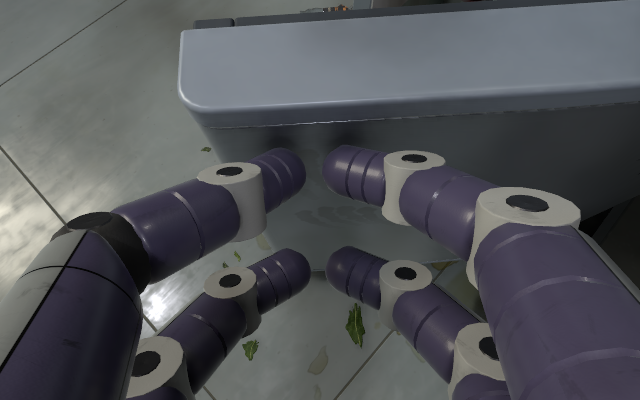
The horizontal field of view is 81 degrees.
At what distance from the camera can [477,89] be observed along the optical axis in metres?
0.161

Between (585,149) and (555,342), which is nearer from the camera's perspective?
(555,342)

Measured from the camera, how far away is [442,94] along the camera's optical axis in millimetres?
161

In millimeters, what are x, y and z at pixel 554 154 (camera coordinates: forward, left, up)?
(224, -140, 27)

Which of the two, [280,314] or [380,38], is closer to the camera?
[380,38]

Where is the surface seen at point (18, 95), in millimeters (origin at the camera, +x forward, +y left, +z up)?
(701, 564, 195)

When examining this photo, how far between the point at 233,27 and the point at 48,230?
605mm

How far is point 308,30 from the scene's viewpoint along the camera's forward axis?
0.173 meters

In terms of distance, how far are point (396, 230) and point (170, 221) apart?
0.270 metres

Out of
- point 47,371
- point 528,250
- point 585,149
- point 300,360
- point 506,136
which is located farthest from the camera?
point 300,360

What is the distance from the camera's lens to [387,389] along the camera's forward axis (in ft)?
1.714

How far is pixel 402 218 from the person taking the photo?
159mm

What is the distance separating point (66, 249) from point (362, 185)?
11.2 cm

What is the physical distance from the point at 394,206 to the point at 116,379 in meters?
0.116

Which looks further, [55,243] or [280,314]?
[280,314]

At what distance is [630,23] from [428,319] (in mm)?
164

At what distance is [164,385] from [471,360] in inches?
4.25

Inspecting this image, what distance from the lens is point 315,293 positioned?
56.9cm

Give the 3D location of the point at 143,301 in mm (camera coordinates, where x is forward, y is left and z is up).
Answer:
(568, 267, -154)

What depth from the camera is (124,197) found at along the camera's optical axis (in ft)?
2.058

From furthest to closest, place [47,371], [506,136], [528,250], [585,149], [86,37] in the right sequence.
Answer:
[86,37] → [585,149] → [506,136] → [528,250] → [47,371]

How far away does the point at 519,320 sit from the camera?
0.255ft

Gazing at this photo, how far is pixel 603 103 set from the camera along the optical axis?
17.2cm
